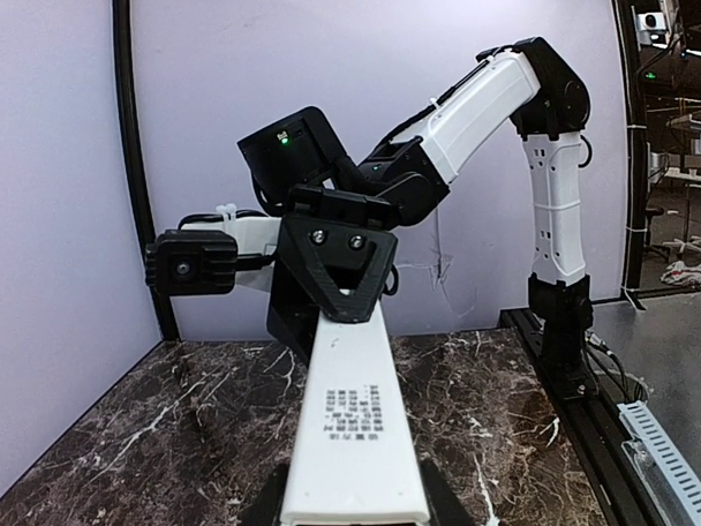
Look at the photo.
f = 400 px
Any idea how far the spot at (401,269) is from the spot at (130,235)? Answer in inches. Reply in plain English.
The real-world distance between the spot at (401,269) and the spot at (130,235) is approximately 22.4 inches.
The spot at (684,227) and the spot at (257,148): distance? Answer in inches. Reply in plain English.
The distance from the spot at (684,227) to the spot at (257,148) is 193.5 inches.
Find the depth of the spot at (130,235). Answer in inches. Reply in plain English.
Along the camera's viewing axis, the spot at (130,235) is 29.6 inches out.
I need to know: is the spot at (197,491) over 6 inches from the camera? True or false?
true
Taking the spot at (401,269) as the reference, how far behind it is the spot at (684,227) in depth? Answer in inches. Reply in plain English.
In this image, the spot at (684,227) is behind the spot at (401,269) by roughly 102.1 inches.
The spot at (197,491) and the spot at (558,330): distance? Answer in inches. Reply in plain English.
distance from the spot at (197,491) to the spot at (558,330) is roughly 19.9 inches
